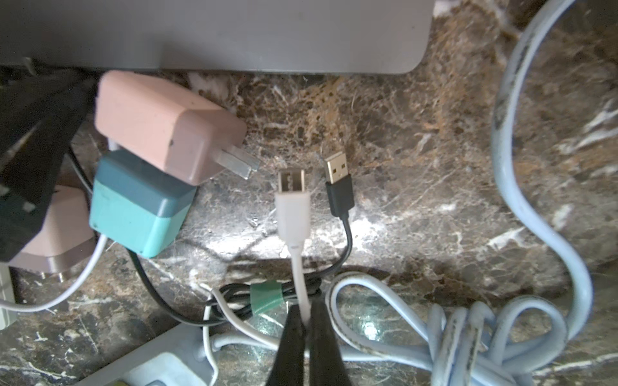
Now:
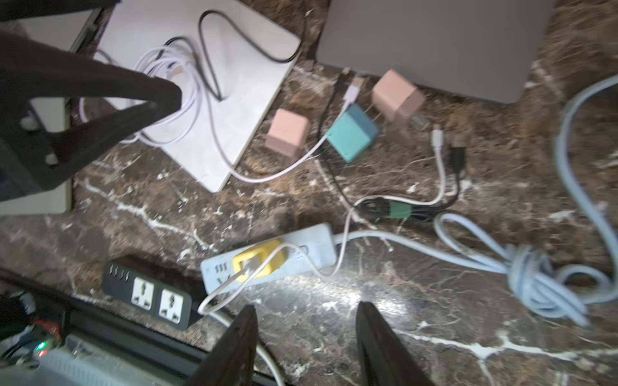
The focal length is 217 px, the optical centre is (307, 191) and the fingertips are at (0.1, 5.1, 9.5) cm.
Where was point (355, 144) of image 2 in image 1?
[146, 233]
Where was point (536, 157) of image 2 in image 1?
[465, 158]
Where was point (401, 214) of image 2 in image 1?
[268, 306]
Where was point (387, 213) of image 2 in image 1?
[249, 310]
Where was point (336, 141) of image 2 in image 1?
[112, 234]
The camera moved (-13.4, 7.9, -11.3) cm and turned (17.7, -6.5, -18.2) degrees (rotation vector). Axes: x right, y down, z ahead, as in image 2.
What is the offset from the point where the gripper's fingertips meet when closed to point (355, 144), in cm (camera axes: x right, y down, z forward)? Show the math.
Same point in image 1: (146, 233)
Lens distortion: small
Without the rotation = (146, 233) rotated by (-17.7, 6.5, 18.2) degrees = (156, 250)
Parallax in x = 156 − 355 = -199 px
Pixels from centre = 156 − 307 = -151 px
Depth = (focal length × move right − pixels from centre × move ahead) / parallax = (217 × (-13.4) − (-151) × (-11.3)) / (-199) = (-2907.8 − 1706.3) / (-199) = -4614.1 / (-199) = 23.2 cm
Right of the camera ≈ 5.1 cm
Down from the camera ≈ -4.7 cm
From the fingertips = (right, down, depth) − fingertips = (5.1, -4.7, 23.2) − (0.1, 5.1, 9.5) = (5.0, -9.8, 13.7) cm
Between the fingers? no
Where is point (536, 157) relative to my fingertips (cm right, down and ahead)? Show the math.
Same point in image 1: (465, 158)
Lens distortion: small
Without the rotation = (465, 158) rotated by (-17.7, 6.5, 18.2) degrees = (505, 288)
Parallax in y = 288 − 157 = 131 px
Pixels from centre = 288 − 191 = 97 px
Depth = (focal length × move down − pixels from centre × move ahead) / parallax = (217 × 7.9 − 97 × (-11.3)) / 131 = (1714.3 − (-1096.1)) / 131 = 2810.4 / 131 = 21.5 cm
Right of the camera ≈ 22.8 cm
Down from the camera ≈ -3.2 cm
From the fingertips = (right, down, depth) − fingertips = (22.8, -3.2, 21.5) − (0.1, 5.1, 9.5) = (22.7, -8.3, 12.0) cm
Between the fingers? no
